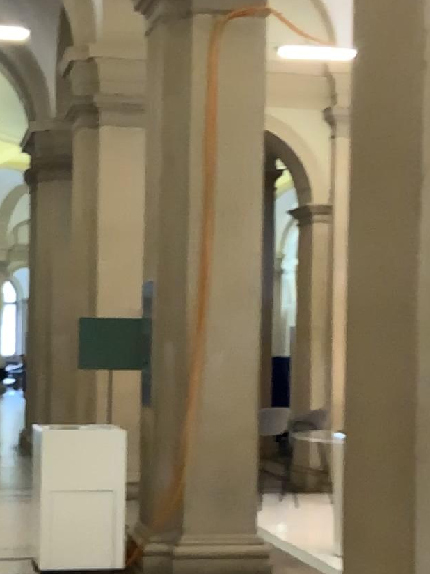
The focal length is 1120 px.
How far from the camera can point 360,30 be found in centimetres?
424

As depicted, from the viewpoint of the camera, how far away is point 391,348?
4127 mm

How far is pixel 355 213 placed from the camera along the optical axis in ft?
14.1

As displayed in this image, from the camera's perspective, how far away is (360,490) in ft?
13.6

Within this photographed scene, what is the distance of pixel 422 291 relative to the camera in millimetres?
4011

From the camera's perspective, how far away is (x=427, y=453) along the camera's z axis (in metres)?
3.92
